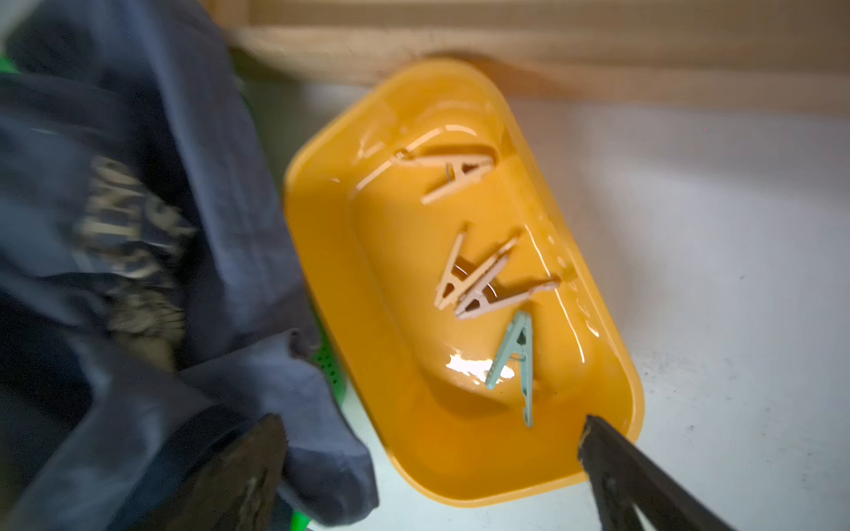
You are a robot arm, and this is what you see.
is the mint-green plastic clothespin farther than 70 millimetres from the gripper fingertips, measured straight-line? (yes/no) yes
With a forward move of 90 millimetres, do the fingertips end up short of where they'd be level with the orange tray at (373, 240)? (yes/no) yes
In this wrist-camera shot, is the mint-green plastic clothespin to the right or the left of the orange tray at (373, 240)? right
